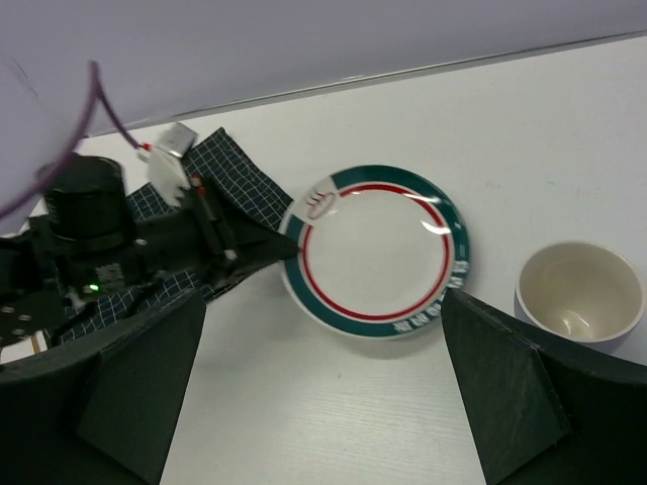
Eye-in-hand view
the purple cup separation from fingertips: 28.5cm
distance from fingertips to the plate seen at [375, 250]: 28.7cm
